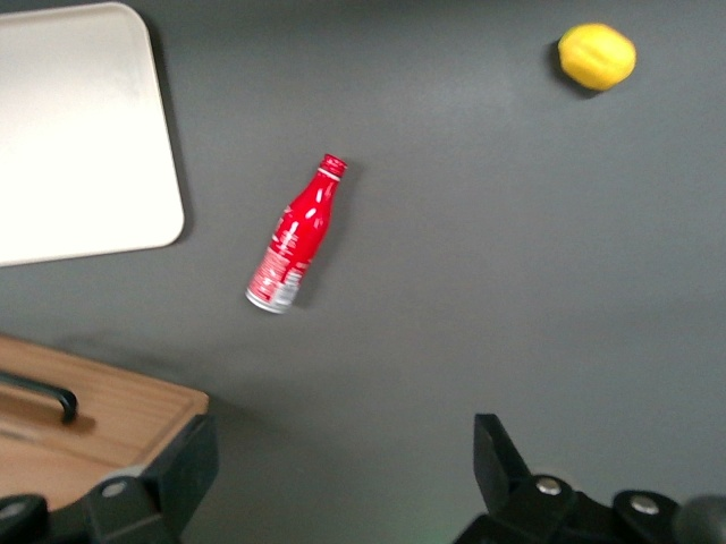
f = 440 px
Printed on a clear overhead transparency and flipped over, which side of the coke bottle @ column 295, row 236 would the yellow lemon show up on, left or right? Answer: left
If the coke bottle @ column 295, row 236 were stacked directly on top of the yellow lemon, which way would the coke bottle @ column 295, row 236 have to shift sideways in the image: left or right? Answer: right
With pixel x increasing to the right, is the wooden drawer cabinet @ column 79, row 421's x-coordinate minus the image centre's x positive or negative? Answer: negative
